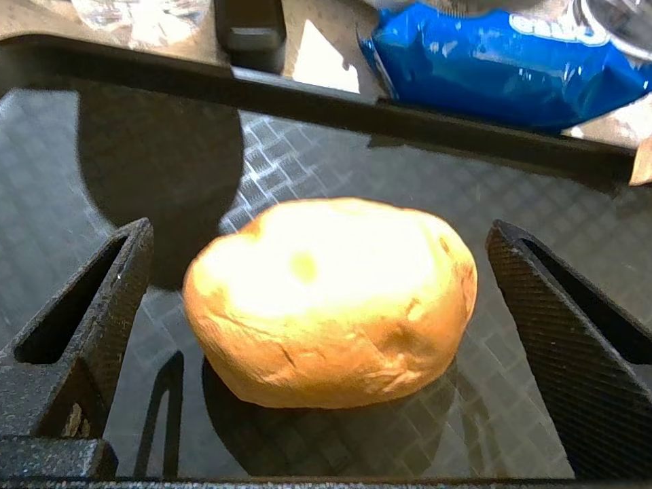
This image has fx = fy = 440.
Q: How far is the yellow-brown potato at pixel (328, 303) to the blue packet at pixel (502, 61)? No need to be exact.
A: 13 cm
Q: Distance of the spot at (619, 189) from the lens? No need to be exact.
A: 22 cm
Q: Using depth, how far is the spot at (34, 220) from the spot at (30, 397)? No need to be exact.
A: 12 cm
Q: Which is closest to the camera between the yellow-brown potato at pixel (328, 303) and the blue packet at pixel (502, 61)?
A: the yellow-brown potato
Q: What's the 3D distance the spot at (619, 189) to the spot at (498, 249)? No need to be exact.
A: 14 cm
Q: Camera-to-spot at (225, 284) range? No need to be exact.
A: 11 cm
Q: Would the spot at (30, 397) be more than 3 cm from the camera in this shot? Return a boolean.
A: true
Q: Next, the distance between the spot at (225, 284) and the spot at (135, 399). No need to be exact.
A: 7 cm
